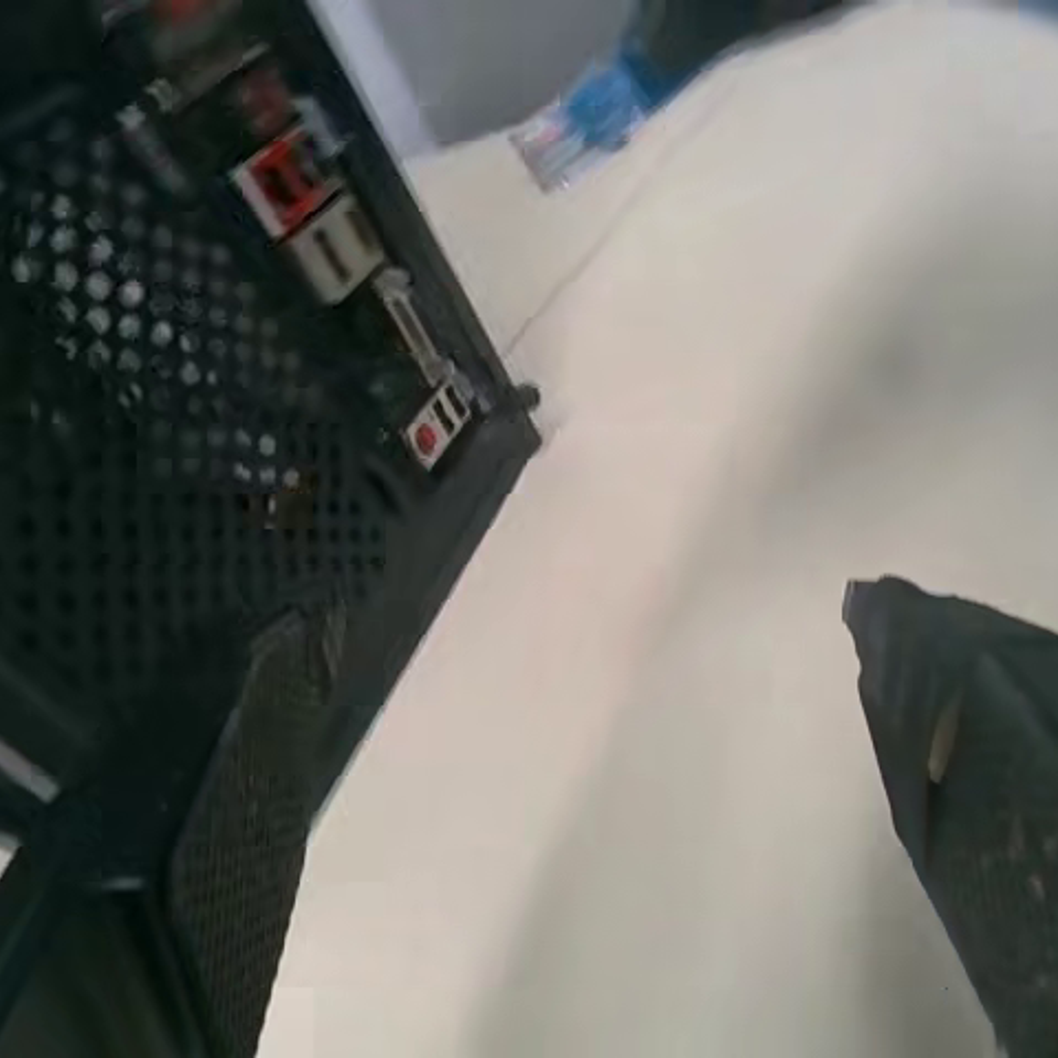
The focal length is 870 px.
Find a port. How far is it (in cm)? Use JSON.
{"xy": [336, 247], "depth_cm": 24.0}
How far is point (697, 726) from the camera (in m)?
0.196
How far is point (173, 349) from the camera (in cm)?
19.5
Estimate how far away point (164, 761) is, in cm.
6.5
